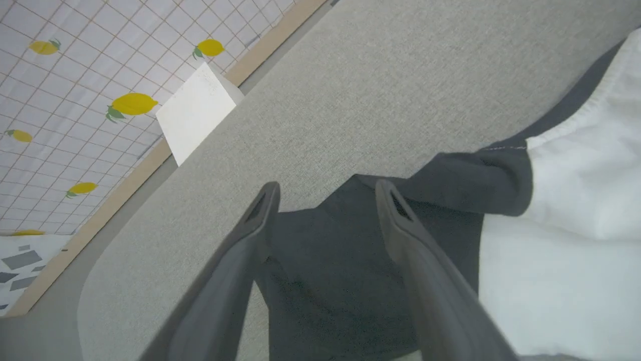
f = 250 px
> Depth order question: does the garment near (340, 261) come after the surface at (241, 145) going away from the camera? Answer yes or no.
no
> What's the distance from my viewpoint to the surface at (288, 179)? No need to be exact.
24 cm
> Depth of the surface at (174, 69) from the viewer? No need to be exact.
68 cm
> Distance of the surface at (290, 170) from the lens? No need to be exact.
24 cm
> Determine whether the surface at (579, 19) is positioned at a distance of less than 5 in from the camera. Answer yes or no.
no
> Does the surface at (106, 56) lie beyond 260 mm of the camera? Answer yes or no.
yes
